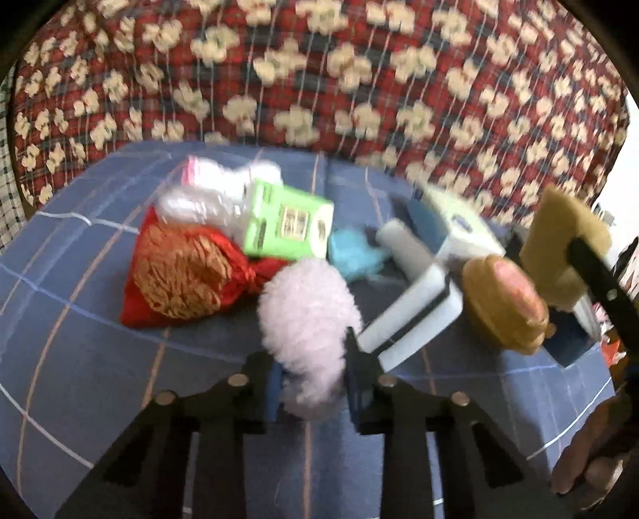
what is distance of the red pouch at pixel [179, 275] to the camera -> From where the picture was taken, the red pouch at pixel [179, 275] is about 120 mm away.
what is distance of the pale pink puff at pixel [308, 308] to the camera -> From where the picture was taken, the pale pink puff at pixel [308, 308] is about 98 mm away.
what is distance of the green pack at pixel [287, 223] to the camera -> From where the picture was taken, the green pack at pixel [287, 223] is about 160 mm away.
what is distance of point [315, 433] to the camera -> From where the picture was taken, point [315, 433] is about 109 mm away.
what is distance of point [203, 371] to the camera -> From where the picture was taken, point [203, 371] is about 116 mm away.
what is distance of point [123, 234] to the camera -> From where the picture was taken, point [123, 234] is about 165 mm away.
